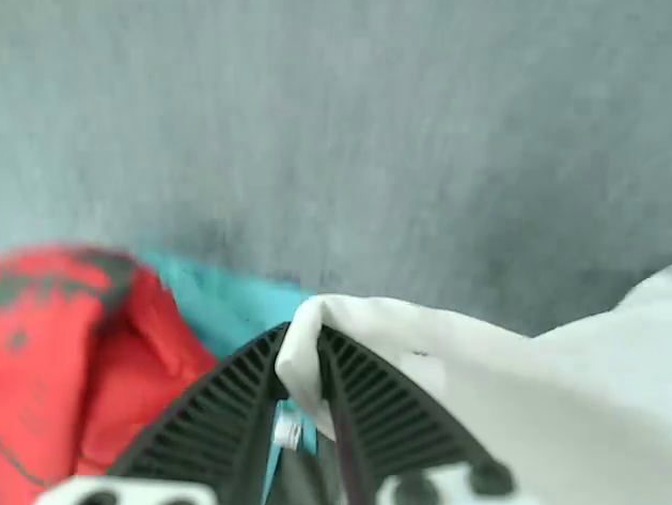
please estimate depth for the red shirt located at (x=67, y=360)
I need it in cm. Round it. Estimated at 20 centimeters.
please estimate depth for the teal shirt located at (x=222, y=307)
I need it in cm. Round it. Estimated at 28 centimeters.
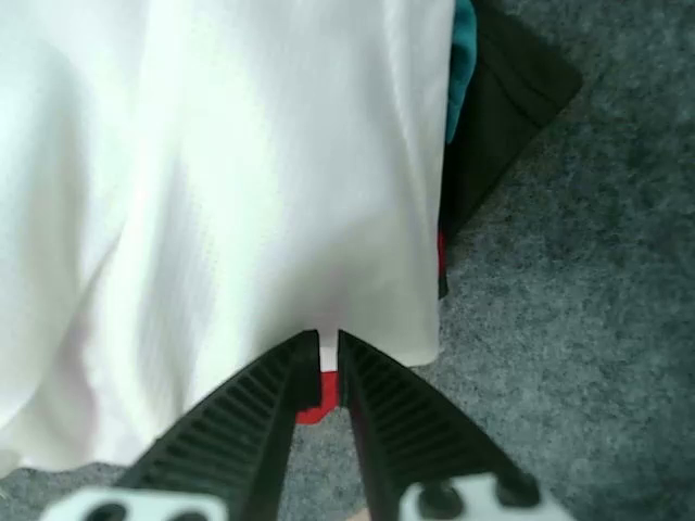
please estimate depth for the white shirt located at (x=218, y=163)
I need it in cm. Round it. Estimated at 9 centimeters.
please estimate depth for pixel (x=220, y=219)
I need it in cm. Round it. Estimated at 9 centimeters.
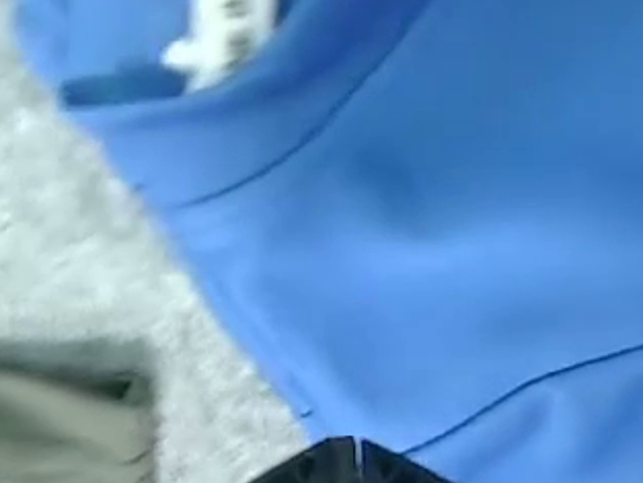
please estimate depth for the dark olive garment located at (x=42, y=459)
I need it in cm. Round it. Estimated at 17 centimeters.
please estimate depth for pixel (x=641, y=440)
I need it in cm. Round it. Estimated at 17 centimeters.
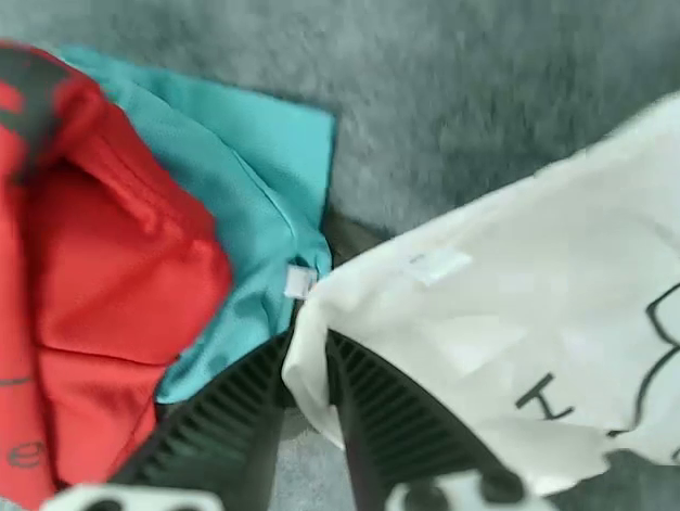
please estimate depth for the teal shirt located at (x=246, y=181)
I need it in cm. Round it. Estimated at 21 centimeters.
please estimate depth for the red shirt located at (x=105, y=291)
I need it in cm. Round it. Estimated at 16 centimeters.
